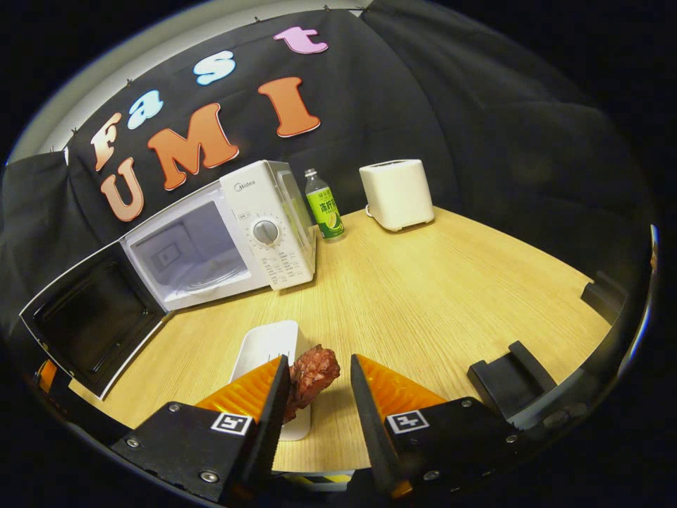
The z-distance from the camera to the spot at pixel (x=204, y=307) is 43 centimetres.
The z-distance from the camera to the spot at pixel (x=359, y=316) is 28 centimetres.
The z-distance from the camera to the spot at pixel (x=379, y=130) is 68 centimetres.
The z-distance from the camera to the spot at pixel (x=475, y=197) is 70 centimetres.
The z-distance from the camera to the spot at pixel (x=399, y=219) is 46 centimetres.
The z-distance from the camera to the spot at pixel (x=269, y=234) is 34 centimetres.
